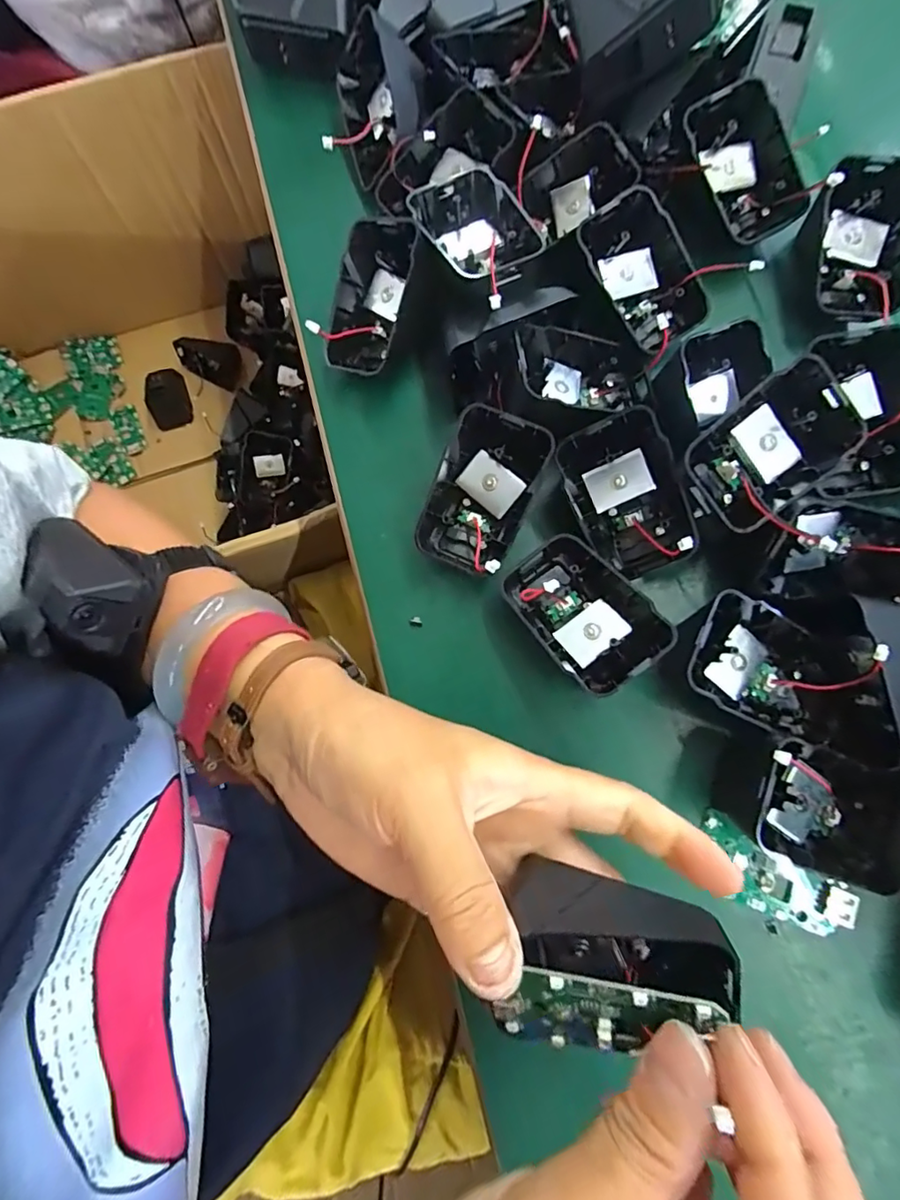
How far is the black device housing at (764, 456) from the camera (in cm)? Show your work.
Edge pixels: (707, 504), (841, 389)
Real span ≈ 7.1 cm
Span in pixels = √((841 - 707)² + (504 - 389)²) = 177 px
Focal length ≈ 540 px
Distance = focal length · real span / span in pixels = 540 · 7.1 / 177 = 21.7 cm
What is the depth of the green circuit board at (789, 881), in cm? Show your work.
Edge pixels: (703, 829), (857, 919)
Real span ≈ 7.4 cm
Span in pixels = √((857 - 703)² + (919 - 829)²) = 178 px
Distance = focal length · real span / span in pixels = 540 · 7.4 / 178 = 22.4 cm
